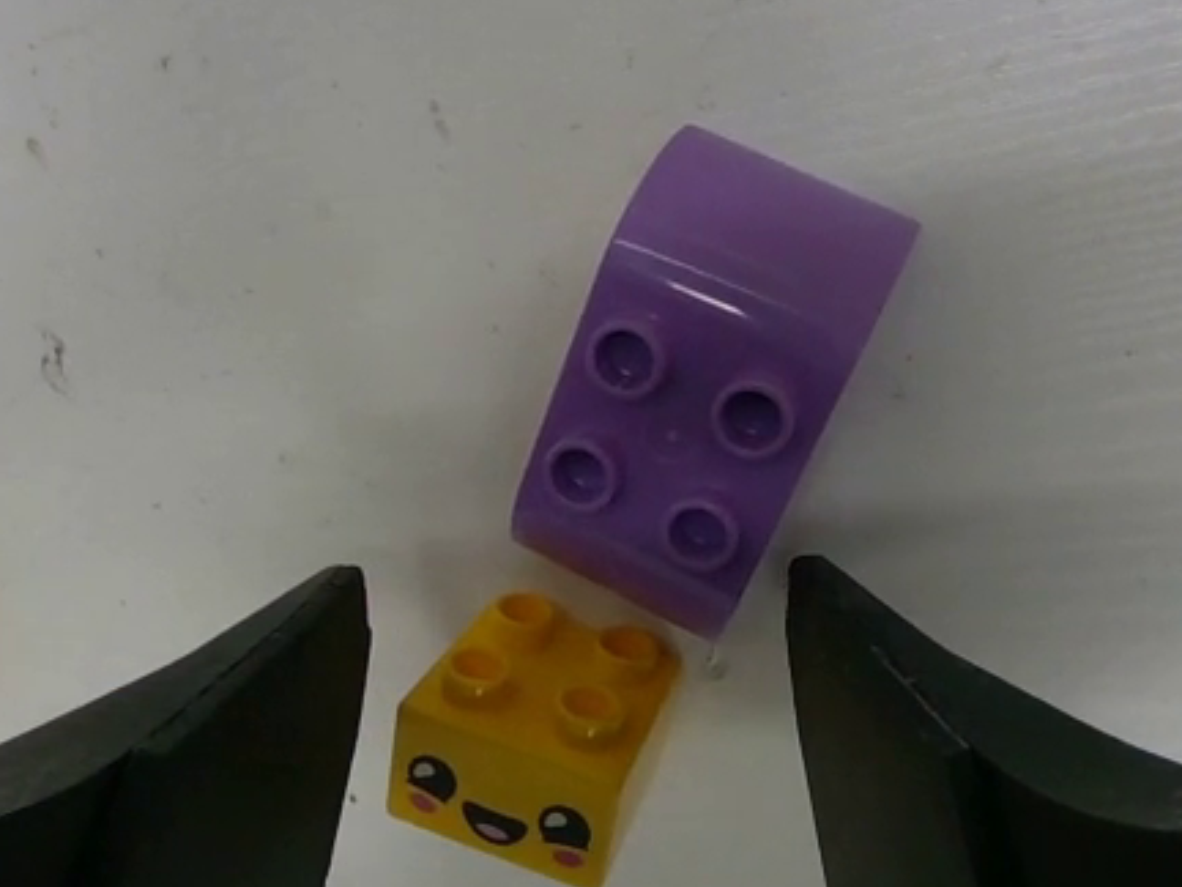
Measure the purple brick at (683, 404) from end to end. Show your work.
Actual size ≈ 5.6 cm
Opposite edges: (599, 580), (795, 173)
Size in pixels = √((795 - 599)² + (580 - 173)²) = 452 px
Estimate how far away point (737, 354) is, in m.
0.122
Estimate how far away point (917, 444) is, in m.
0.139
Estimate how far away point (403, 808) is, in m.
0.146
